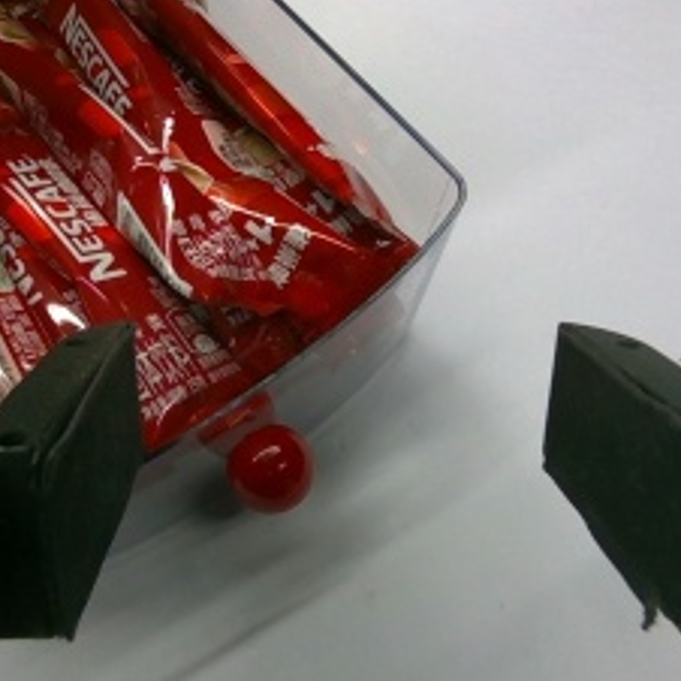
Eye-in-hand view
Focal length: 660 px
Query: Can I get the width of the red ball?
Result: 1.6 cm
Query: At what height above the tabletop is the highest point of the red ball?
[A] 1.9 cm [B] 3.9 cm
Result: B
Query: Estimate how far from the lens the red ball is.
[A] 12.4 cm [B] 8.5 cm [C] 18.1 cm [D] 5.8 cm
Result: A
